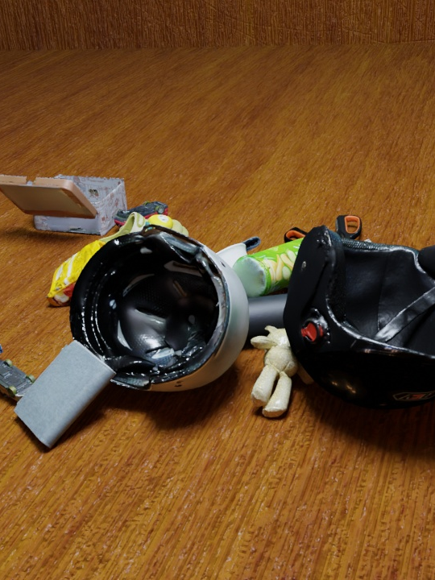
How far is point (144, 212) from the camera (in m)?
1.496
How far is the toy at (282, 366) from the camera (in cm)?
100.8
